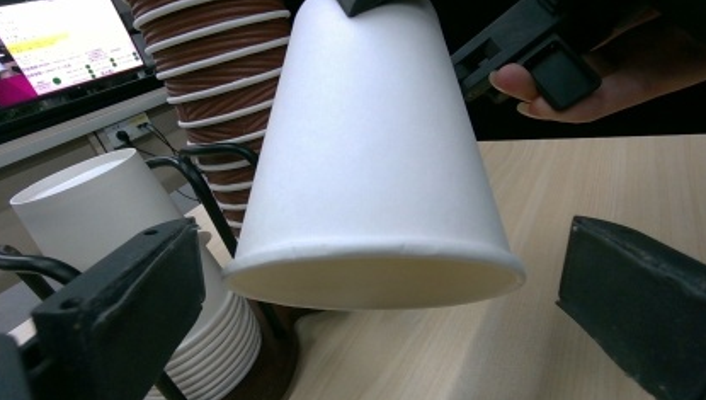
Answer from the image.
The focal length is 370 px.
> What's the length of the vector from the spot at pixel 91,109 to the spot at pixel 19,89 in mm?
809
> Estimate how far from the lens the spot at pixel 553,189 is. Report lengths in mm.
309
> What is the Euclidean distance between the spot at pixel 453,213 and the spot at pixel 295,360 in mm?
189
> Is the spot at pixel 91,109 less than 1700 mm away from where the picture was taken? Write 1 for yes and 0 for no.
1
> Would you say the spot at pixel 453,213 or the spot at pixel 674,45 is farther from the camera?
spot at pixel 674,45
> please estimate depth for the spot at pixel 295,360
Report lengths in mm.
221
